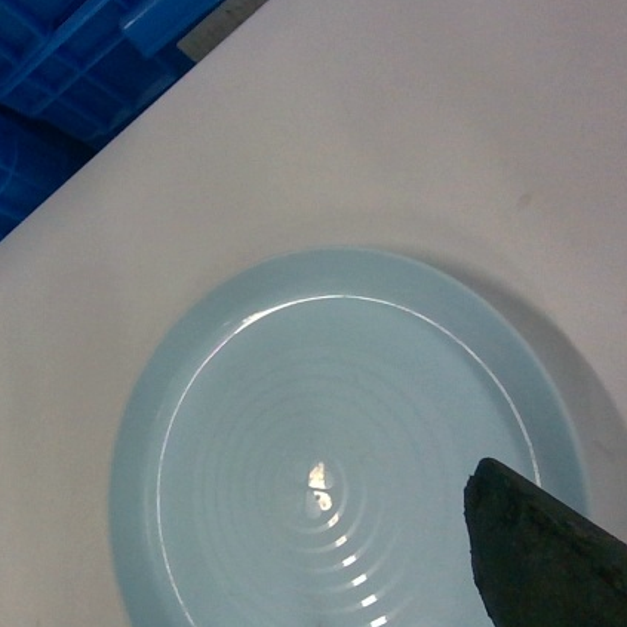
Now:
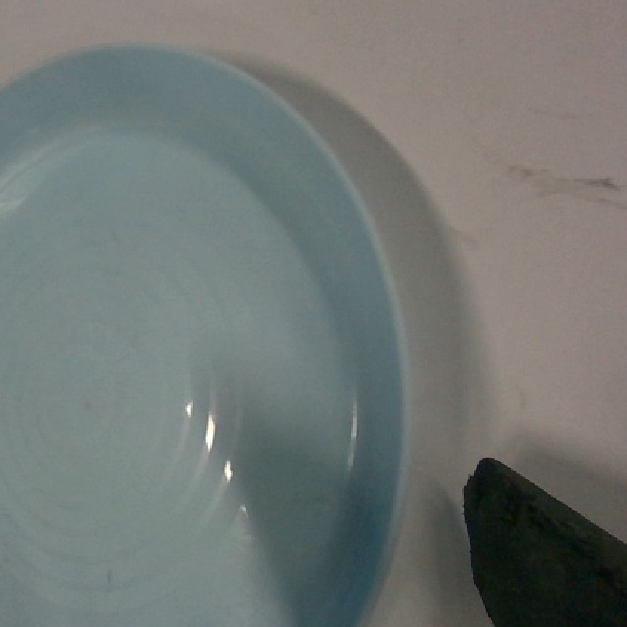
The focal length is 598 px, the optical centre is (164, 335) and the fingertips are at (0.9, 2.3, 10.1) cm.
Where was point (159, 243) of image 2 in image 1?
[390, 393]
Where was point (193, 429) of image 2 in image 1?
[403, 534]
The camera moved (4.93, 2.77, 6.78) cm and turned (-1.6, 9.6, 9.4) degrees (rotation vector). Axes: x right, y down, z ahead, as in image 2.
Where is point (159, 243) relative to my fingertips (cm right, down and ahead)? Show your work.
Match in image 1: (390, 393)
Lens distortion: small
Without the rotation = (390, 393) rotated by (1.6, -9.6, -9.4) degrees = (286, 346)
Disparity in x = 286 - 159 = 127 px
Pixels from centre = 286 - 164 = 122 px
Depth = (focal length * move right - pixels from centre * move ahead) / disparity = (598 * 4.93 - 122 * 6.78) / 127 = (2948.14 - 827.16) / 127 = 2120.98 / 127 = 16.7 cm
Right of the camera = (x - centre x) * depth / focal length = (159 - 164) * 16.7 / 598 = -0.1 cm
Down from the camera = (y - centre y) * depth / focal length = (243 - 335) * 16.7 / 598 = -2.6 cm
From the fingertips = (right, down, depth) - fingertips = (-0.1, -2.6, 16.7) - (0.9, 2.3, 10.1) = (-1.0, -4.9, 6.6) cm
Between the fingers? no
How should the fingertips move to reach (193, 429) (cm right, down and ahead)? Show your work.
Match in image 1: (403, 534)
Lens distortion: small
Without the rotation = (403, 534) rotated by (1.6, -9.6, -9.4) degrees = (318, 474)
Disparity in x = 318 - 193 = 125 px
Pixels from centre = 318 - 164 = 154 px
Depth = (focal length * move right - pixels from centre * move ahead) / disparity = (598 * 4.93 - 154 * 6.78) / 125 = (2948.14 - 1044.12) / 125 = 1904.02 / 125 = 15.2 cm
Right of the camera = (x - centre x) * depth / focal length = (193 - 164) * 15.2 / 598 = 0.7 cm
Down from the camera = (y - centre y) * depth / focal length = (429 - 335) * 15.2 / 598 = 2.4 cm
From the fingertips = (right, down, depth) - fingertips = (0.7, 2.4, 15.2) - (0.9, 2.3, 10.1) = (-0.2, 0.1, 5.1) cm
Between the fingers? no
